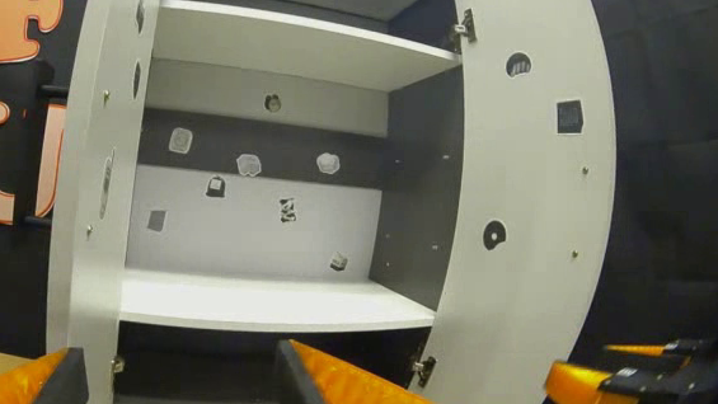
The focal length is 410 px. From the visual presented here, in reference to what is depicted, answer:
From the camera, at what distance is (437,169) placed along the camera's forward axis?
733mm

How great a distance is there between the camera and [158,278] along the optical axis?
0.623 m

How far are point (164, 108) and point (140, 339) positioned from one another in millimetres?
539

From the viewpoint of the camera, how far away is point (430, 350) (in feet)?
2.064

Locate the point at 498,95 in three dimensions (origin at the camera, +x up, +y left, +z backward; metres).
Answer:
(0.169, -0.229, -0.588)

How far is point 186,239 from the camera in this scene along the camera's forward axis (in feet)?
2.426

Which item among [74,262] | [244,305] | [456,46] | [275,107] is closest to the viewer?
[74,262]

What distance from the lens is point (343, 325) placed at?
0.563m

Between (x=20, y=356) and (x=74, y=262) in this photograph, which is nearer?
(x=74, y=262)

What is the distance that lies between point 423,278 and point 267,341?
1.163ft

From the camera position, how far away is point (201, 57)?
0.700 meters

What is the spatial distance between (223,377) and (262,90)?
0.644 metres

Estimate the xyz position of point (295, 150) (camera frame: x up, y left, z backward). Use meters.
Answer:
(0.120, 0.130, -0.829)

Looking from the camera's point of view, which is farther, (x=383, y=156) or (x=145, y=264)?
(x=383, y=156)

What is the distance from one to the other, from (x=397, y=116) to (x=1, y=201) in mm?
906

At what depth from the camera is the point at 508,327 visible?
503 millimetres

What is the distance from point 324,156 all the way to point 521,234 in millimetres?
478

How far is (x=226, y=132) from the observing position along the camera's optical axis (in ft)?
2.502

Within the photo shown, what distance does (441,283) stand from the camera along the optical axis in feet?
2.193

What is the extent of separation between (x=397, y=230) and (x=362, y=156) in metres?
0.202

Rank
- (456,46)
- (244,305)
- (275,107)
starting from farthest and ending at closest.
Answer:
(275,107) > (456,46) > (244,305)

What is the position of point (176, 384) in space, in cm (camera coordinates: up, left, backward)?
(-36.2, 27.2, -57.8)

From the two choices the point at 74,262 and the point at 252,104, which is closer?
the point at 74,262
